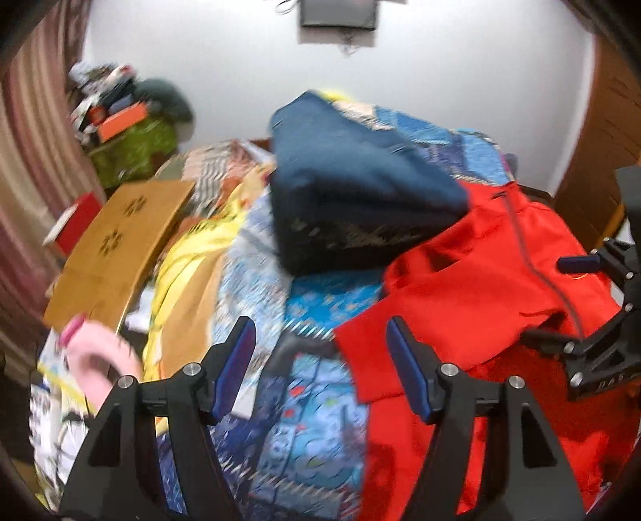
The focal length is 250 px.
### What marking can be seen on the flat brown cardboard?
It has dark printed symbols on its surface.

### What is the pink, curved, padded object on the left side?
It looks like a pink U-shaped neck pillow.

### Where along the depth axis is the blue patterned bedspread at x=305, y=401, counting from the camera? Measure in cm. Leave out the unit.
23.7

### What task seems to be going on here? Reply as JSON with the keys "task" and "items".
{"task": "folding or sorting clothes on a bed", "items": ["red zip-up garment", "folded dark blue garment"]}

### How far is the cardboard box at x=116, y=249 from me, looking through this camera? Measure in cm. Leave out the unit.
42.0

